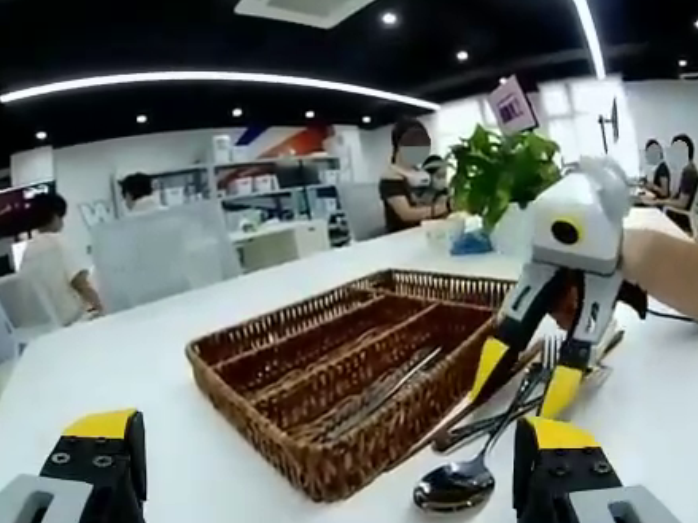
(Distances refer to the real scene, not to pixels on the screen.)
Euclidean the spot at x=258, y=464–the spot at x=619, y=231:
316 mm
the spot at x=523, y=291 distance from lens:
244 mm
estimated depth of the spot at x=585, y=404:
207 mm
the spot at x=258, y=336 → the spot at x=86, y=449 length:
353 mm
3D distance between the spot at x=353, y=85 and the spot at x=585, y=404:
4675 mm
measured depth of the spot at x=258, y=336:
407 mm
